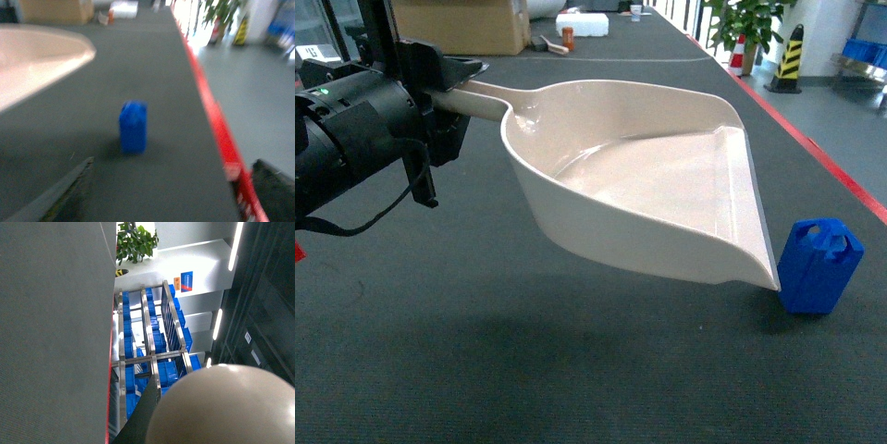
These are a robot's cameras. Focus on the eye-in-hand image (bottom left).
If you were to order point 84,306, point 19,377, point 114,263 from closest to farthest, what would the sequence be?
1. point 19,377
2. point 84,306
3. point 114,263

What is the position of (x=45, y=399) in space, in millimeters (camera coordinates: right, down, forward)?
(-176, 103, 300)

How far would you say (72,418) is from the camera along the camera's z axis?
375 mm

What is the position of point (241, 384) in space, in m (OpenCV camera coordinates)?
(0.035, 0.019, 0.073)

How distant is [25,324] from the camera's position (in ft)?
0.94

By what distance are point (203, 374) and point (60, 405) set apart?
0.34 meters

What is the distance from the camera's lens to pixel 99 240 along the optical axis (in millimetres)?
909

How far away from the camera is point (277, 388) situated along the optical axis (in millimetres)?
71

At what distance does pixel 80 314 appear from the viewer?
518 mm

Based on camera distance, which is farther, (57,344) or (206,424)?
(57,344)

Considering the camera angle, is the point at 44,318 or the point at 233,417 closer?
the point at 233,417

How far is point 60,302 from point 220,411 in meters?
0.43

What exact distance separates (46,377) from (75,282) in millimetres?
308

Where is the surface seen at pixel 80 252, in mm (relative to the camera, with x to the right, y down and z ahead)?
(-236, -275, 601)

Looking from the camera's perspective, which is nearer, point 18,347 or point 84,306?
point 18,347

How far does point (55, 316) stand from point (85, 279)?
0.899 ft

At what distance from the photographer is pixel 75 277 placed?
0.53 metres

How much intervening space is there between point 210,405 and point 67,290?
1.558ft

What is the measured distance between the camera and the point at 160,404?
8.5cm

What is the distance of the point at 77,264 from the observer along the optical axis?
555 mm

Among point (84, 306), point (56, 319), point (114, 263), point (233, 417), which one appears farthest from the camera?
point (114, 263)

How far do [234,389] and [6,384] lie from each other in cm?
27.4

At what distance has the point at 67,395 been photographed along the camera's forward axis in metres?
0.37
